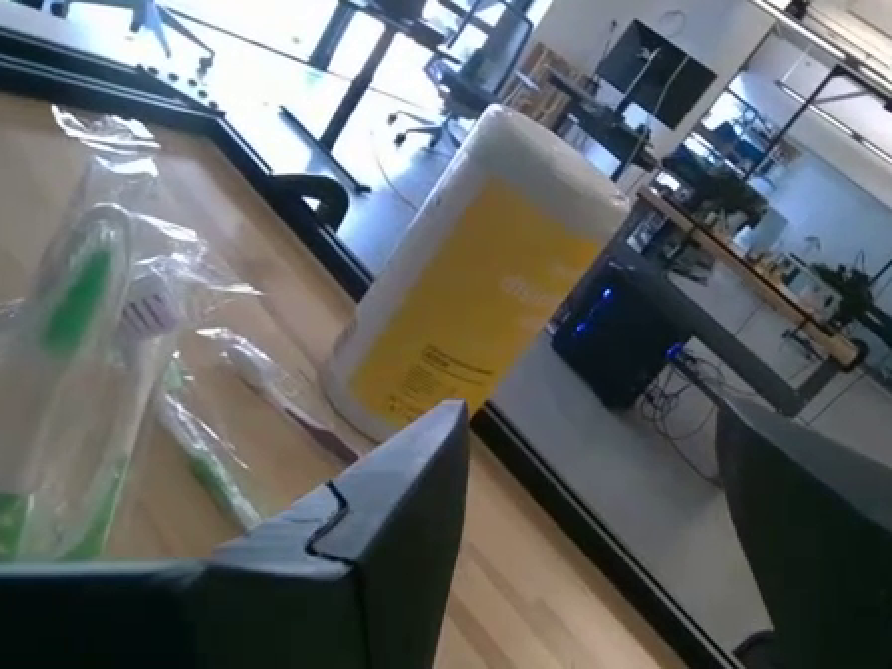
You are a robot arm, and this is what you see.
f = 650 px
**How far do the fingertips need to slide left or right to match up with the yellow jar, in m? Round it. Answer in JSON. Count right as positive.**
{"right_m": -0.05}

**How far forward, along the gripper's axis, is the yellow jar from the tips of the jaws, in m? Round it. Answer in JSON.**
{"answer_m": 0.26}

